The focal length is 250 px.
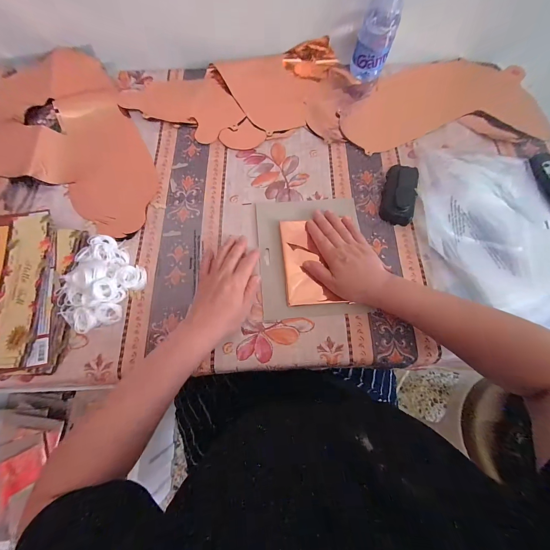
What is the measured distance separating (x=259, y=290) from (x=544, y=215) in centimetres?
46.4

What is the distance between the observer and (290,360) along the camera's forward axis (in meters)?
0.342

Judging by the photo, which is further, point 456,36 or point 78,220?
point 456,36

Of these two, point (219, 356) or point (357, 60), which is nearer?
point (219, 356)

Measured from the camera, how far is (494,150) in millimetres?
452

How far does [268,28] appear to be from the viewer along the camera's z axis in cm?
62.1

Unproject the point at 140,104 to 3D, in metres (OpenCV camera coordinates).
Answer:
(-0.256, -0.326, 0.476)

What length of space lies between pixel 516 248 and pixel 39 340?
2.226ft

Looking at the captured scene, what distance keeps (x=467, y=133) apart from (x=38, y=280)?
73.9cm

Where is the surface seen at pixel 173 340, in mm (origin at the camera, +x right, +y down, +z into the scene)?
(-135, 88, 332)

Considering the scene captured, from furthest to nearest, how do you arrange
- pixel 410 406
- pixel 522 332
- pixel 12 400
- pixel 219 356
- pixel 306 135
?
1. pixel 410 406
2. pixel 12 400
3. pixel 306 135
4. pixel 219 356
5. pixel 522 332

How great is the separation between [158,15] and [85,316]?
663mm

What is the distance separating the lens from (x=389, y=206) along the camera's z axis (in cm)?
41.1

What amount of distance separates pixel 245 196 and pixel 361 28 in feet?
1.247

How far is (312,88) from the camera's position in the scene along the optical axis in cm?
49.9

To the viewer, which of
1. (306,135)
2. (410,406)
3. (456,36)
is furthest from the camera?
(410,406)

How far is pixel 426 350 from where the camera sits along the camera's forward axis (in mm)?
344

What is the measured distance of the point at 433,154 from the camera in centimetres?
44.1

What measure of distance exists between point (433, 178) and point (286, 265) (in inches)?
11.83

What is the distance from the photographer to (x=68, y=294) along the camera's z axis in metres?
0.341

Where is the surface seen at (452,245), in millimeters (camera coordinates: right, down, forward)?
(267, -44, 375)

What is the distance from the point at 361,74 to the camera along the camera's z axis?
1.647ft

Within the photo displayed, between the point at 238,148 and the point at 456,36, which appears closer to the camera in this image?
the point at 238,148
